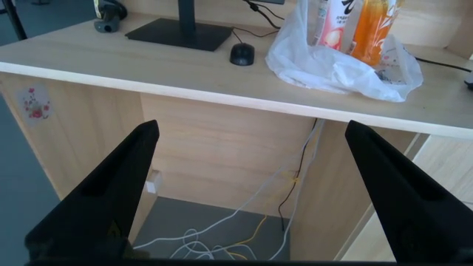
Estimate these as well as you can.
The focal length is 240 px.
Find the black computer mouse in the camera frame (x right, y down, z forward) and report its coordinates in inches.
(0.3, -7.0, 20.2)
